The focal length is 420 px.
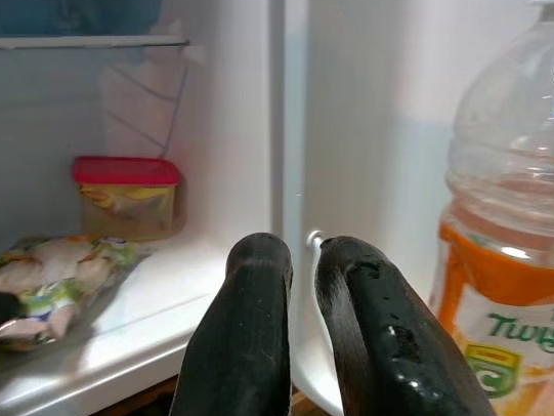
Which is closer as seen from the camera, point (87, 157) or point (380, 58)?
point (380, 58)

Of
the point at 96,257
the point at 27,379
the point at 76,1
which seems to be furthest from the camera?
the point at 76,1

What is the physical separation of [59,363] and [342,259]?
255mm

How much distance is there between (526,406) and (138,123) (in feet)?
1.22

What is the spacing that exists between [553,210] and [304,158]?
10.8 centimetres

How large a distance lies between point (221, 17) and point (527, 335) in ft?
0.84

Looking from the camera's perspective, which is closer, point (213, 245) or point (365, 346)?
point (365, 346)

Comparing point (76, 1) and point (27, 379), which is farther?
point (76, 1)

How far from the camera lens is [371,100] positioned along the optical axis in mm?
206

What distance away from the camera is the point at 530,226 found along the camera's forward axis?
13.3cm

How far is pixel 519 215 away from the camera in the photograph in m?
0.13

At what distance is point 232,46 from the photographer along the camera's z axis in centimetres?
28.4

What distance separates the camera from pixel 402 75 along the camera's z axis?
0.642ft

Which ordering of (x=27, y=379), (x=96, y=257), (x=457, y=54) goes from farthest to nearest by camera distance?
(x=96, y=257)
(x=27, y=379)
(x=457, y=54)

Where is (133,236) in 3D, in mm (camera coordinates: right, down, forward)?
(-143, 28, 408)

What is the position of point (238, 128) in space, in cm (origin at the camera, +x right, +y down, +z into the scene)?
(-2.9, -5.9, 30.5)

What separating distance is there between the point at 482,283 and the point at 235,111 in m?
0.21

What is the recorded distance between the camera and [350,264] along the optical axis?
0.259 feet

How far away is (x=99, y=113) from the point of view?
414mm

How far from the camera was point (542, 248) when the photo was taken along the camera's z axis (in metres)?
0.13

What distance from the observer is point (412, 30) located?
188mm

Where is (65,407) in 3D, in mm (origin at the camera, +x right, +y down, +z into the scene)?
(-136, 128, 261)

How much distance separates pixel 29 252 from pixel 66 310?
0.09m
